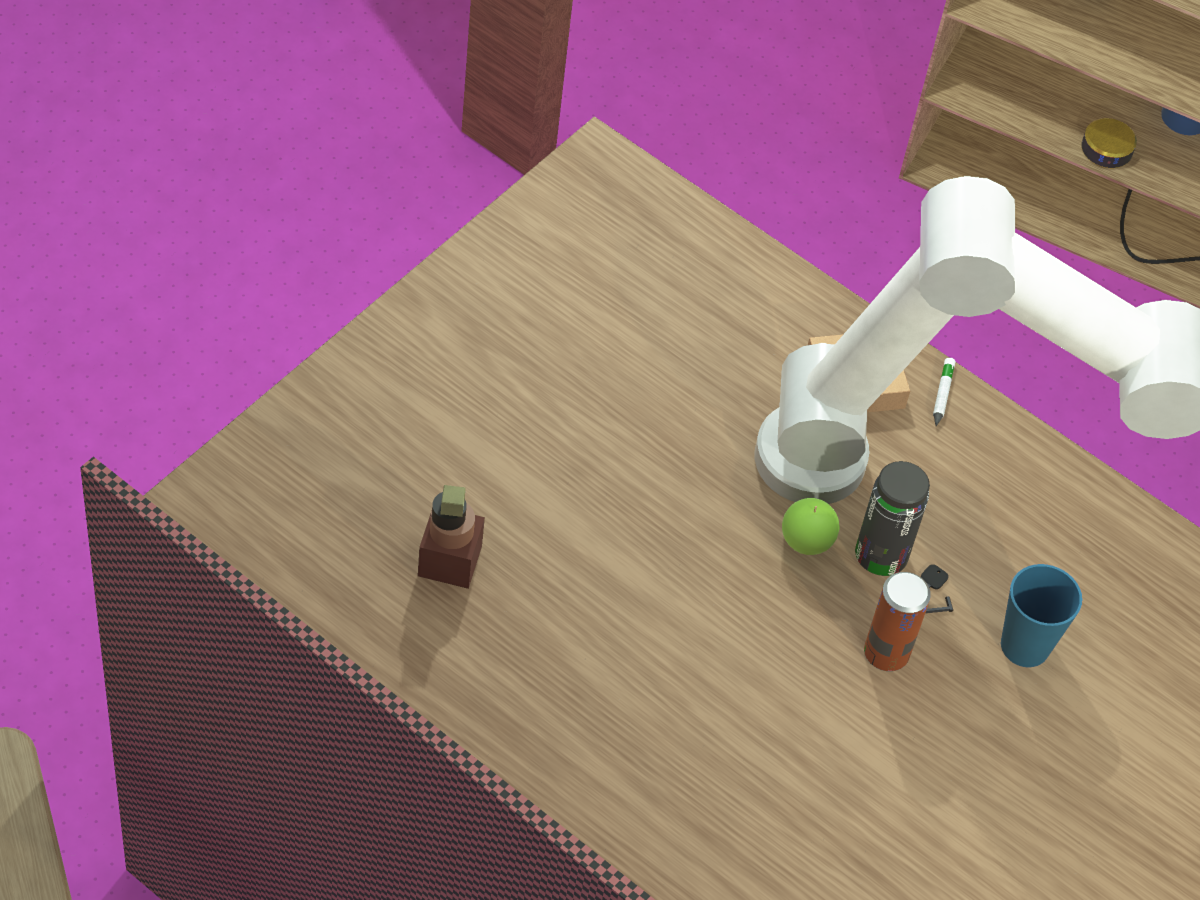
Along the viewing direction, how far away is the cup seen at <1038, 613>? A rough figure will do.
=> 10 feet
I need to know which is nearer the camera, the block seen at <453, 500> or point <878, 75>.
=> the block seen at <453, 500>
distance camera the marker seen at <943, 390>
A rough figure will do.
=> 11 feet
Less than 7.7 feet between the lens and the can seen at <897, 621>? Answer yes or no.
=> no
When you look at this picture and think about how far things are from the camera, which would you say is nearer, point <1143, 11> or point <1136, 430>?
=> point <1136, 430>
